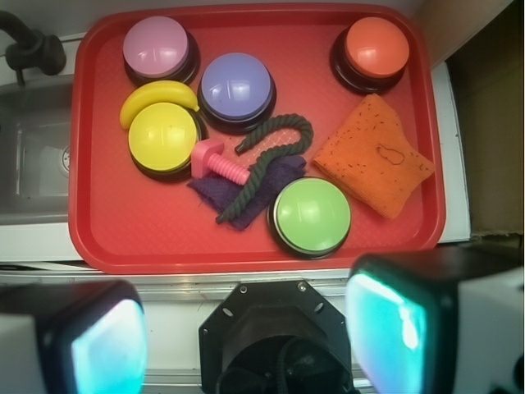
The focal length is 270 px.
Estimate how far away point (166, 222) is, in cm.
30.5
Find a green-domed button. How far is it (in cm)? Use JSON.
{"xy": [312, 215], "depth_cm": 26.5}
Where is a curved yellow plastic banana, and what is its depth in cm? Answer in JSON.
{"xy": [156, 98], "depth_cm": 28.5}
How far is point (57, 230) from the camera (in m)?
0.310
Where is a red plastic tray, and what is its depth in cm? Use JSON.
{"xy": [98, 222], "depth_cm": 30.6}
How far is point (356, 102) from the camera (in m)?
0.311
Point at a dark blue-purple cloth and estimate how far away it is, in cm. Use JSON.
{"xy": [220, 191], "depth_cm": 29.5}
